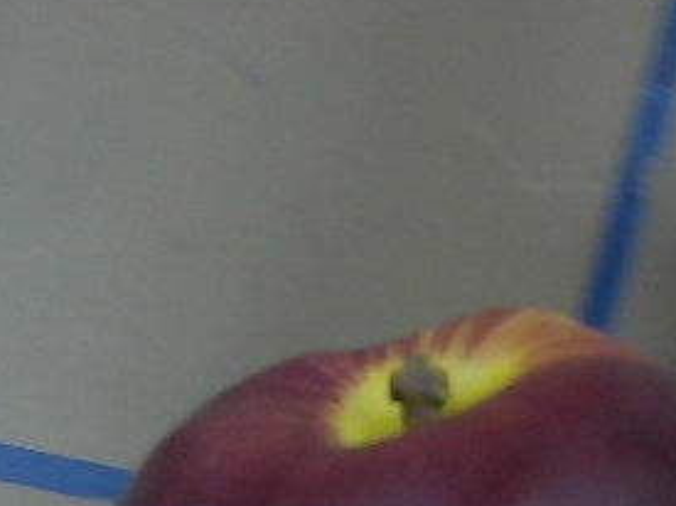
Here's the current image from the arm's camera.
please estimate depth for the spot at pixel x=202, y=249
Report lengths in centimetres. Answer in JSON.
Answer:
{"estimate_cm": 30.1}
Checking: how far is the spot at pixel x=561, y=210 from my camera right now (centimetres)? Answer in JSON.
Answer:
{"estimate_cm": 30.6}
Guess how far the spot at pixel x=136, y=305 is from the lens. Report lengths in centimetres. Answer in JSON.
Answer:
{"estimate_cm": 30.2}
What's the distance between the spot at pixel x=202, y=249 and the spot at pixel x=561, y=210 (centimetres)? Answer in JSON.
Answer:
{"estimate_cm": 9.6}
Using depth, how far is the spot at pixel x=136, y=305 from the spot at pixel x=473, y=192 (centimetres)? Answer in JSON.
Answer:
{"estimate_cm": 9.4}
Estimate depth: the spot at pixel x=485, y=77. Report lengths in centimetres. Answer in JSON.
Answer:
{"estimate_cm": 30.0}
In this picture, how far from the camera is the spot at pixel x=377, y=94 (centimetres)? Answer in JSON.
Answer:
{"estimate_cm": 29.8}
